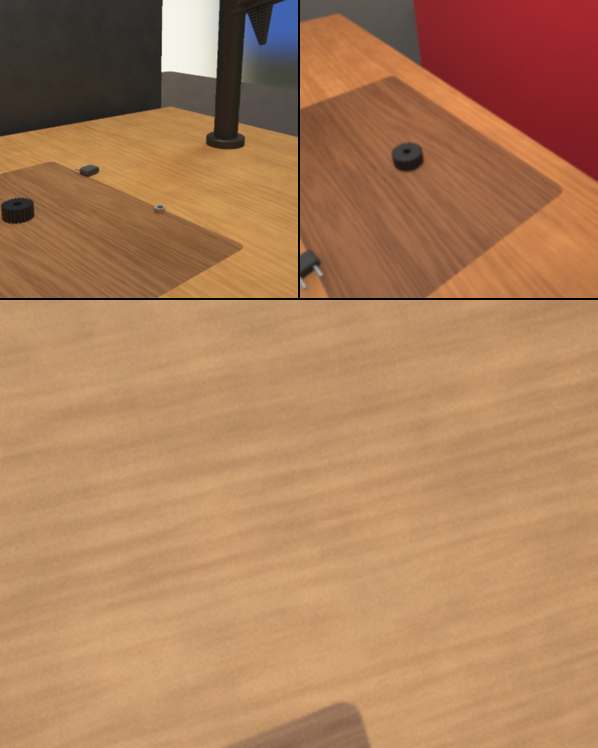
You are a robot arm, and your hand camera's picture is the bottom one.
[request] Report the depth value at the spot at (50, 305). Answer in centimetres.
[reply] 37.5 cm, roughly.
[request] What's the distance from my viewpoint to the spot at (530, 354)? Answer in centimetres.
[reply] Maybe 43.5 cm.
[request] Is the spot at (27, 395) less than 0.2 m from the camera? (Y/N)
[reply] N
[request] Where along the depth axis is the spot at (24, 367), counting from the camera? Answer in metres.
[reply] Its depth is about 0.375 m.
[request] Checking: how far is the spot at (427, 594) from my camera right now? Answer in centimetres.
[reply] I'd estimate 43.7 cm.
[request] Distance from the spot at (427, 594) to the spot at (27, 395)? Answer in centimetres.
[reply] About 25.3 cm apart.
